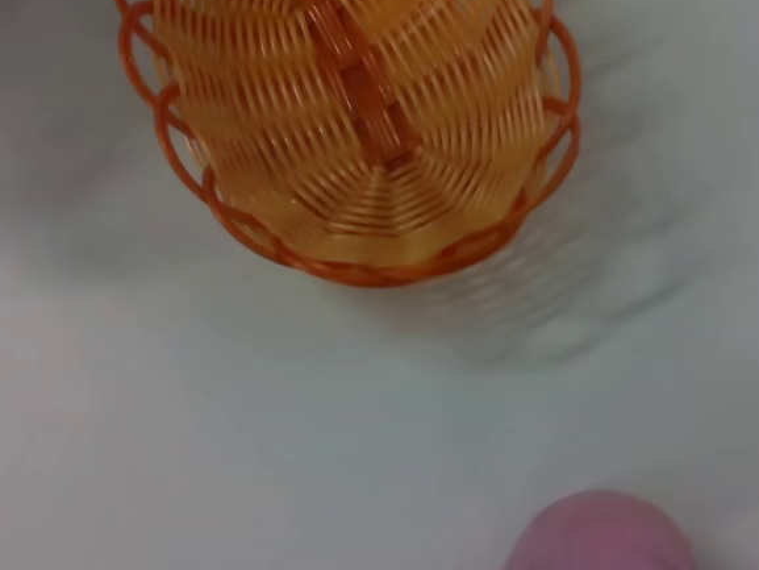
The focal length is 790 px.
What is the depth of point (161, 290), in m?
0.25
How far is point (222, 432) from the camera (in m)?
0.23
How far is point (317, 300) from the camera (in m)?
0.25
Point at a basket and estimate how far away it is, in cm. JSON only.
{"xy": [361, 92], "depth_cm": 26.7}
